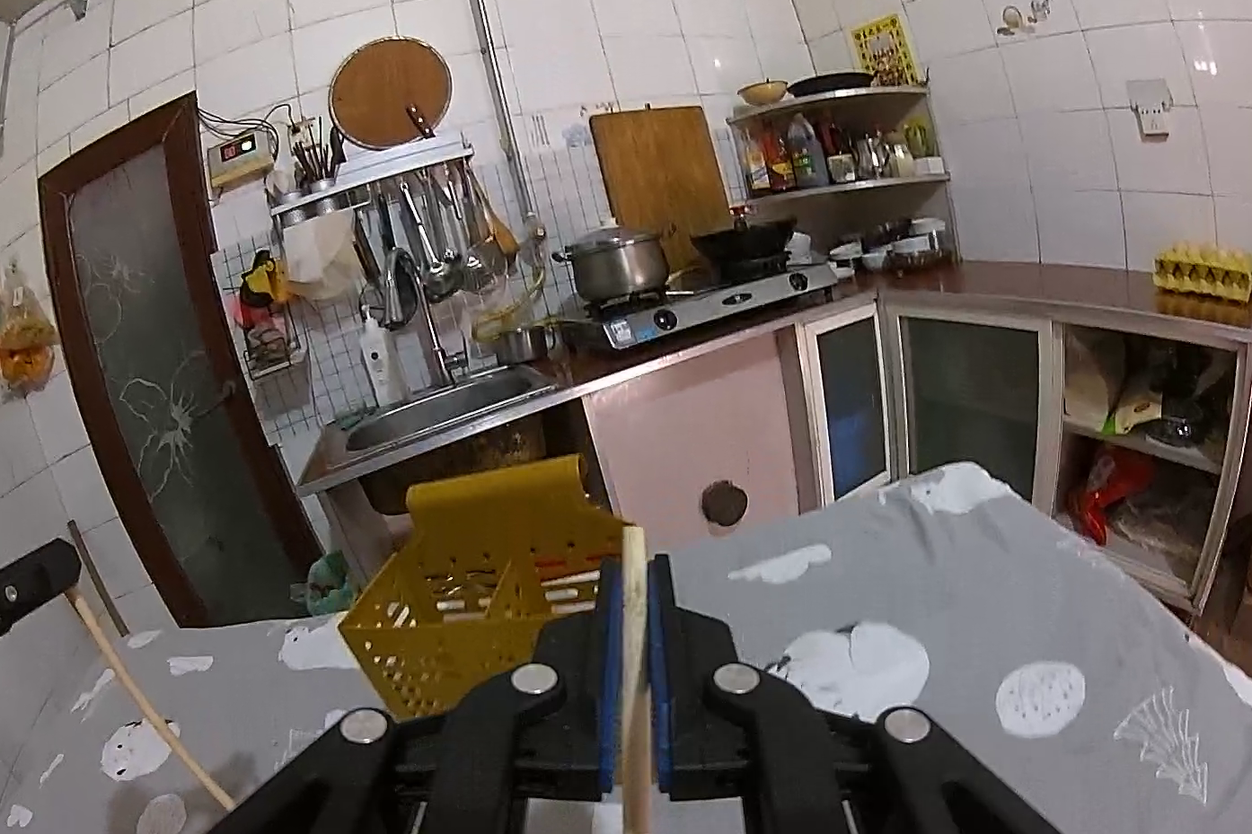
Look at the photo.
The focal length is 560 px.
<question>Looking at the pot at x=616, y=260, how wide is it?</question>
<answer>~0.23 metres</answer>
